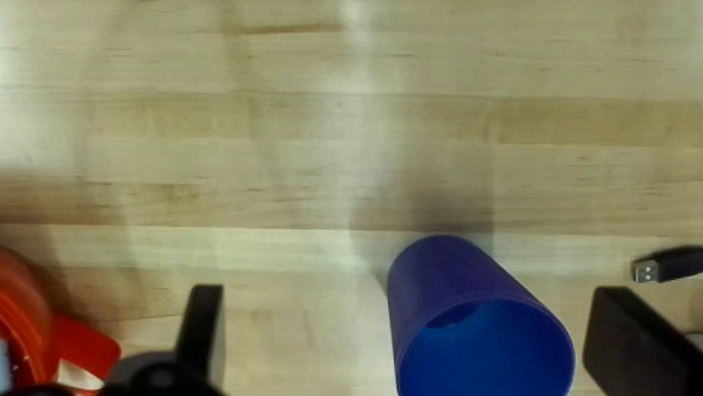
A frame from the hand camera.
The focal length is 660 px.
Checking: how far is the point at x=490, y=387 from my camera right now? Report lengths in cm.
35.2cm.
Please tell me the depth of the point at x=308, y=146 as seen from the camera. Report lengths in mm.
369mm.
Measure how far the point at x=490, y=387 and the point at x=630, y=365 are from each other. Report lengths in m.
0.216m.
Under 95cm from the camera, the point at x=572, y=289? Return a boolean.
True
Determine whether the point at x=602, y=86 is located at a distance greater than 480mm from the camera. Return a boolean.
False
